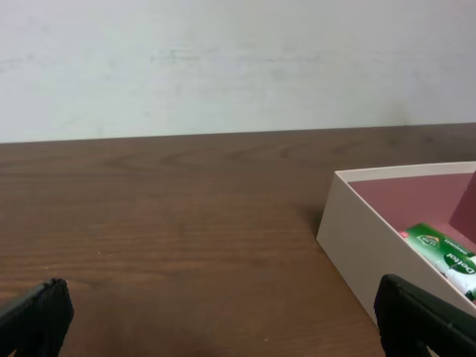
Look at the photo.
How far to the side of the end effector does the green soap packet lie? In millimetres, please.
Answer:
right: 228 mm
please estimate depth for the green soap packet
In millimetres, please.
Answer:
286 mm
